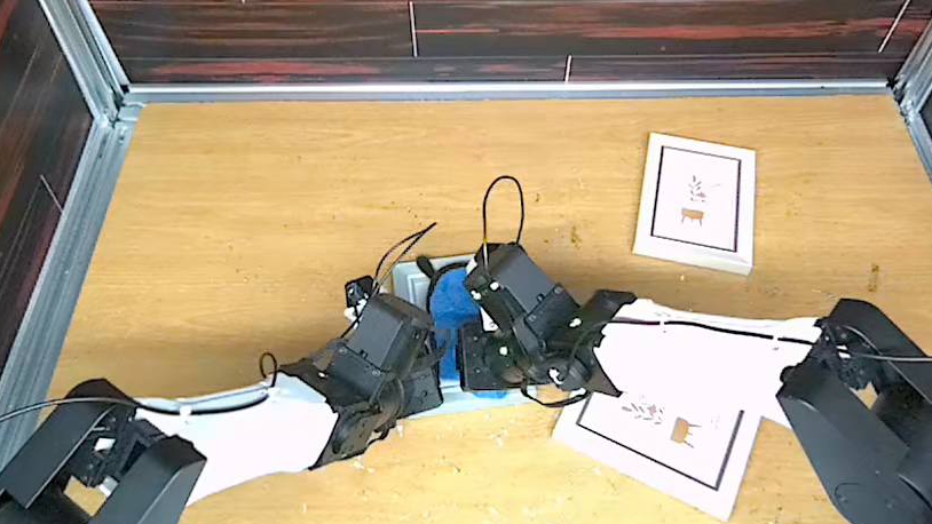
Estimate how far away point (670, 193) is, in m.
1.094
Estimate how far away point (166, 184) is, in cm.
113.7
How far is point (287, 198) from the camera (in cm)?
111.6
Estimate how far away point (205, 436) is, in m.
0.512
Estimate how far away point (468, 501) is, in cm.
86.6
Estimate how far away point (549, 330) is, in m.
0.732
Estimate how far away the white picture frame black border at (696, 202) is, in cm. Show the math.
Edges: (638, 196), (754, 209)
True span ≈ 14.7 cm
Span in pixels = √((754 − 638)² + (209 − 196)²) = 117 px
Focal length ≈ 840 px
Distance from the camera = focal length × true span / span in pixels = 840 × 14.7 / 117 = 105.5 cm
